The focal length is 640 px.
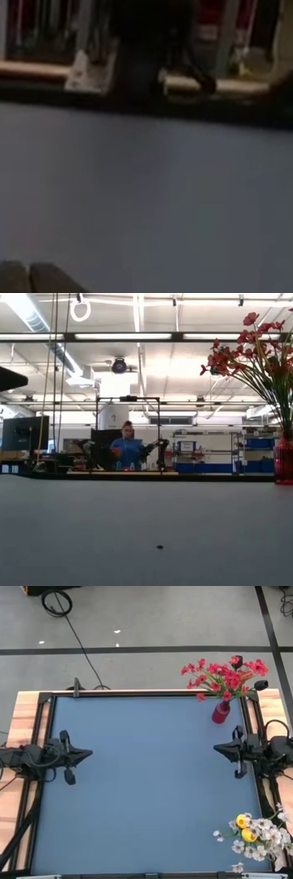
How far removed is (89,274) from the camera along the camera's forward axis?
0.42m

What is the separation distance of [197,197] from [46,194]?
125 millimetres

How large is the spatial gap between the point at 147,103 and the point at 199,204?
0.23 metres

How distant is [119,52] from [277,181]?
23.4 cm

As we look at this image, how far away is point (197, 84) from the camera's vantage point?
0.80m

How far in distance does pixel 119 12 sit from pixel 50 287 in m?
0.63

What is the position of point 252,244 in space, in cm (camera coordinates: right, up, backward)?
(7.3, -7.1, -49.0)

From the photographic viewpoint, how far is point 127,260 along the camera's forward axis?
442 millimetres

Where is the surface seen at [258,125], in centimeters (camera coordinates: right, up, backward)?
(11.5, 2.1, -75.2)

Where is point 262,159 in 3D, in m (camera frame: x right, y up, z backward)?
(0.105, -0.013, -0.657)

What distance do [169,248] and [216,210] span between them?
0.08 meters

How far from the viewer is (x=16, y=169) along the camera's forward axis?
56.2cm

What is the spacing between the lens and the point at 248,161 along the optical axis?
2.121 ft

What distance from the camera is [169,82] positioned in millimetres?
796

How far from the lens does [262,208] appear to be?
1.812 feet

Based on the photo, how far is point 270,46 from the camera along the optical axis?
4343 millimetres

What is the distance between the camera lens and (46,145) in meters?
0.62
